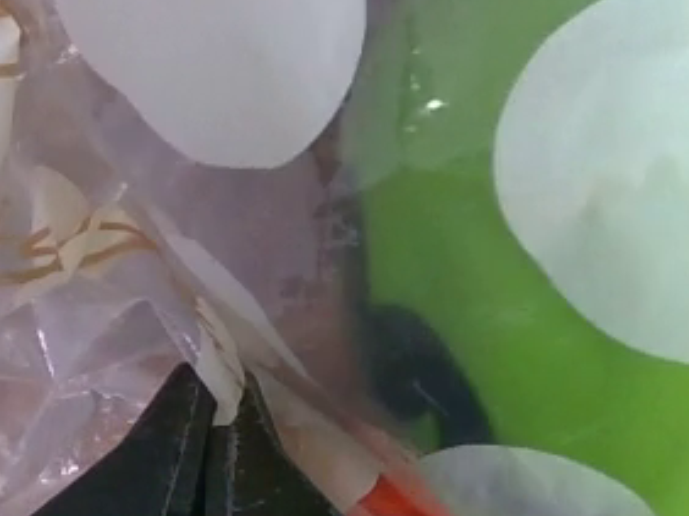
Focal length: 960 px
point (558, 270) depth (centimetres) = 9.1
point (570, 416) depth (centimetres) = 9.4
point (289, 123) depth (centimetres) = 9.8
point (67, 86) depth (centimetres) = 11.0
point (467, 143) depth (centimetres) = 9.1
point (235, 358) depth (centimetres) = 12.0
